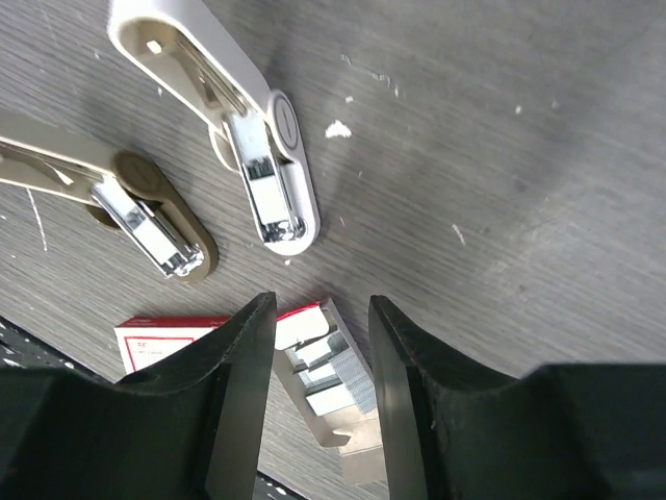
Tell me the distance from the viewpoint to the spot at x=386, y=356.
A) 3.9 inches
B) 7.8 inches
A
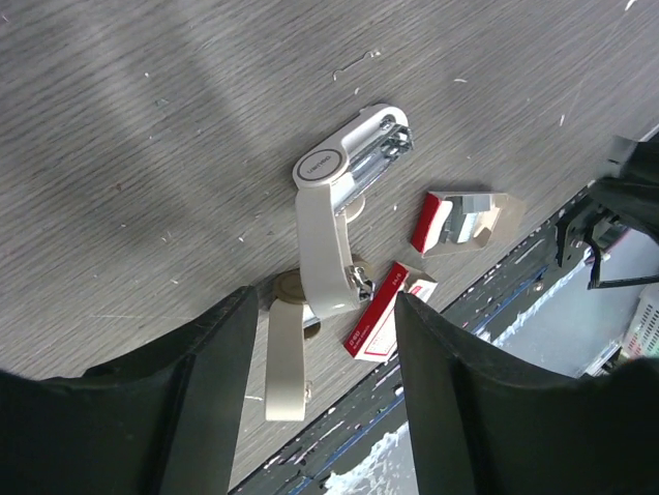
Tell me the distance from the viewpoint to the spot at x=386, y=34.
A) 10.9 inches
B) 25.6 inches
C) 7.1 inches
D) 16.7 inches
C
